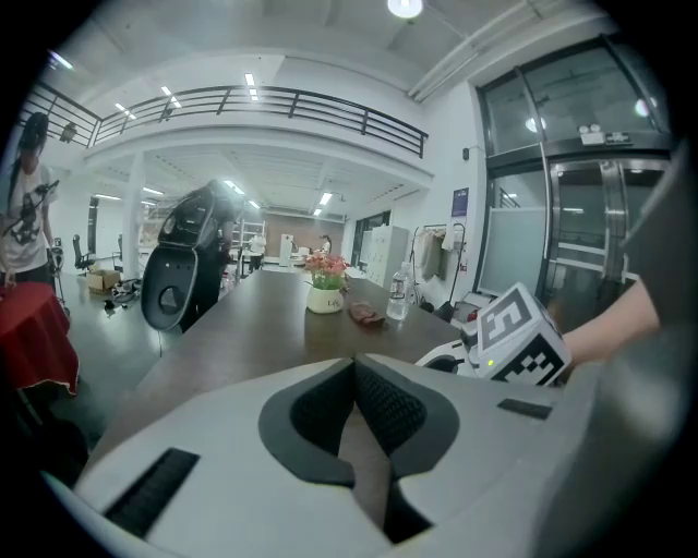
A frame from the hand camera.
proximity winner the point at 369,134 vs the point at 327,179:
point at 369,134
the point at 465,182 distance from the point at 346,183 (cm):
260
the point at 369,134–the point at 317,227 distance (cm):
404
the point at 465,182 distance to camera (cm):
208
nearer the camera, the point at 317,227 or the point at 346,183:
point at 346,183
